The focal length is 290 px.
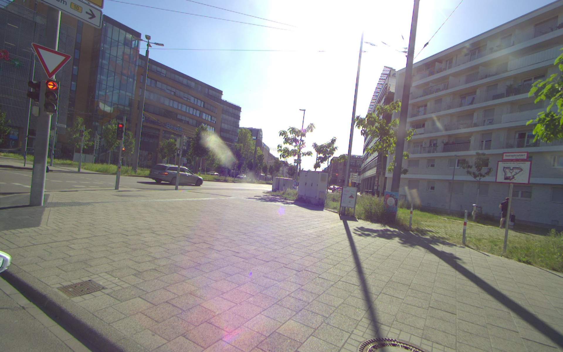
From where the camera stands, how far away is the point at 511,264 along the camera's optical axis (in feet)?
21.2

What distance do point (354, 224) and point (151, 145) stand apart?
75192 mm

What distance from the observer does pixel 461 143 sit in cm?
3668

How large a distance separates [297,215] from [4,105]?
193ft

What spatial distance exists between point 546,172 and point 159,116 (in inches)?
3014

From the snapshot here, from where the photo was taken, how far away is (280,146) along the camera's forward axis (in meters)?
24.4

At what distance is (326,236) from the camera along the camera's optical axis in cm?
738

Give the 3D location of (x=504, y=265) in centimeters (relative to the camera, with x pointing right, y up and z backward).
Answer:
(478, -170, -623)

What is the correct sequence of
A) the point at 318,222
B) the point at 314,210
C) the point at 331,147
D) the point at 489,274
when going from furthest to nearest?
the point at 331,147 > the point at 314,210 > the point at 318,222 > the point at 489,274

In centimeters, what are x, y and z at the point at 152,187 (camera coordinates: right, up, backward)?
(-861, -20, -1918)

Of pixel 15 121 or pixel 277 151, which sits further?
pixel 15 121

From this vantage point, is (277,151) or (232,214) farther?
(277,151)

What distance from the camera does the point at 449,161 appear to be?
38434 millimetres

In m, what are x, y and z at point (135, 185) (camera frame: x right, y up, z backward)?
(-9.52, -0.08, -18.73)

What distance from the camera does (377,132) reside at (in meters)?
15.5

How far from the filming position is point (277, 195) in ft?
73.2

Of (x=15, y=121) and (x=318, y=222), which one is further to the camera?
(x=15, y=121)

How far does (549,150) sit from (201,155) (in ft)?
119

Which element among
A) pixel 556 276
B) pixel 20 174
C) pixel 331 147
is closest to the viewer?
pixel 556 276

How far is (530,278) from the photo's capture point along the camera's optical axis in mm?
5442

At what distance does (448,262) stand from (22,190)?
543 inches

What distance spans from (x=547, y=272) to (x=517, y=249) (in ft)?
6.80

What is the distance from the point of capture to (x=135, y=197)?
11.9 metres
